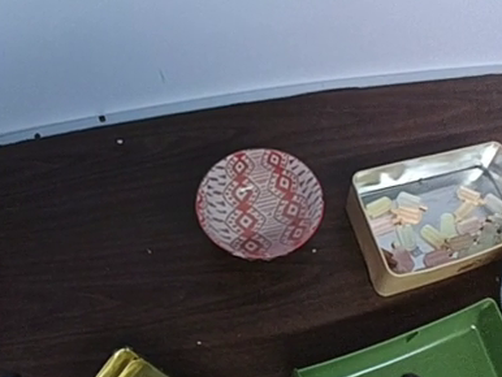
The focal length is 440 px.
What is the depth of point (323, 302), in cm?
39.2
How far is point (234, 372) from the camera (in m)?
0.366
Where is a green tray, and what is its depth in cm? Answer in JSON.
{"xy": [463, 352], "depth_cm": 33.7}
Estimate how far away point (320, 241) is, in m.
0.429
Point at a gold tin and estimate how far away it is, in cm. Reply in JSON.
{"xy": [484, 168], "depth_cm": 43.7}
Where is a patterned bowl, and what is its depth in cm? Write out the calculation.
Position in the image: (259, 198)
Opposite edges: (197, 204), (323, 204)
Size in pixels = 323 - 197 = 126 px
Real size ≈ 11.8 cm
Depth = focal length * real size / size in pixels = 440 * 11.8 / 126 = 41.2 cm
